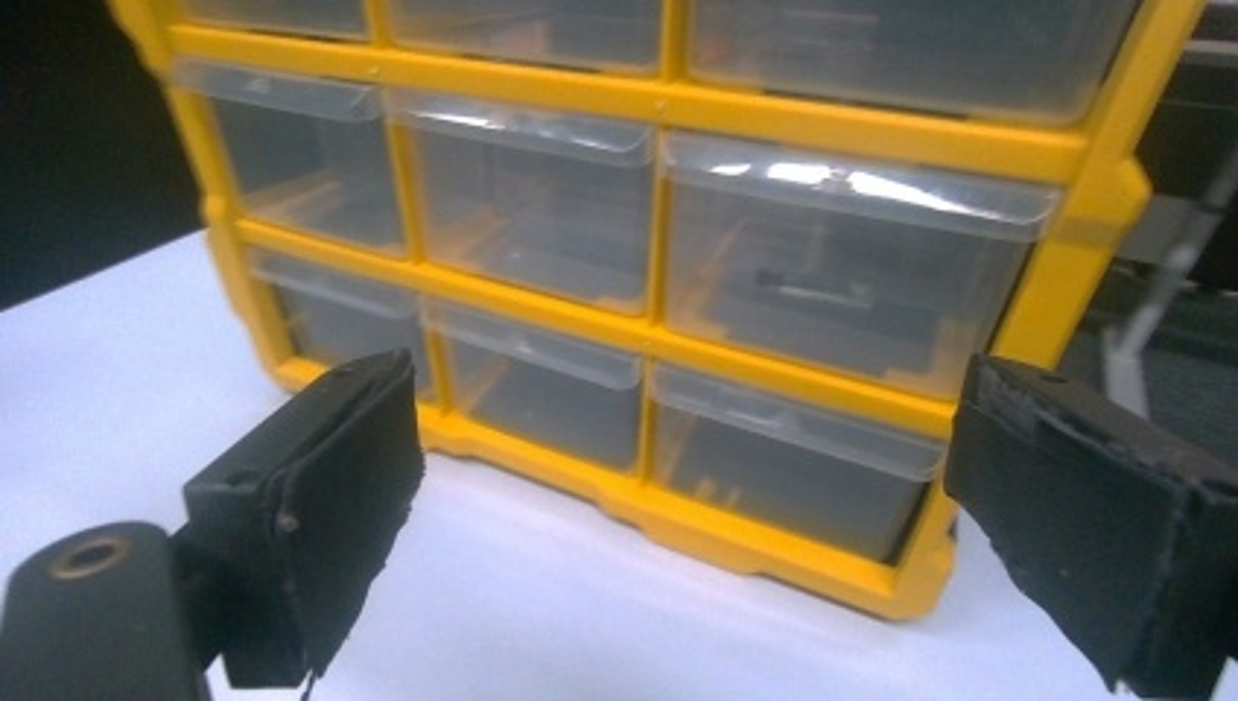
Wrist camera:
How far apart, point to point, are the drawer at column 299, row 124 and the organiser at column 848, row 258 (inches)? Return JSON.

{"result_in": 9.8}

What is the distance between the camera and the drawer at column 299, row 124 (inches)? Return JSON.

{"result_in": 11.5}

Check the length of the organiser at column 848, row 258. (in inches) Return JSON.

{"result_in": 4.4}

